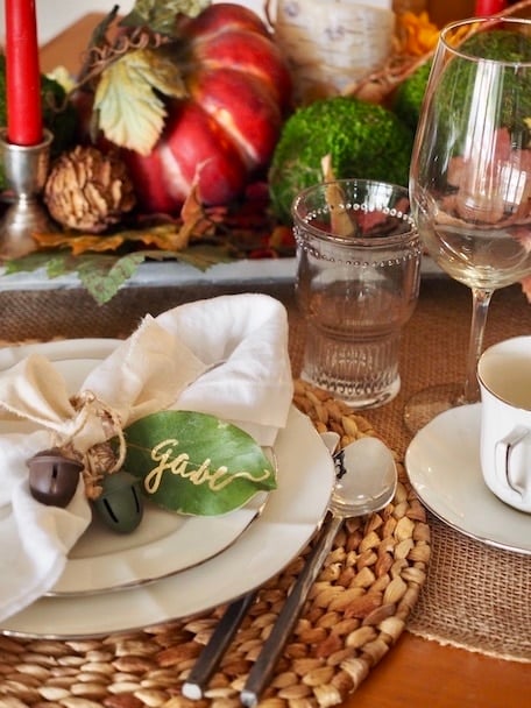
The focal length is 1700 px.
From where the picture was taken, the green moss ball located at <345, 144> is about 124.1 centimeters away.
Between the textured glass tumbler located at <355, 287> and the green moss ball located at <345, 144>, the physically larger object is the textured glass tumbler.
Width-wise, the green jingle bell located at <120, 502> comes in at 3.3 centimeters.
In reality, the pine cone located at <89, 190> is 6.6 centimeters wide.
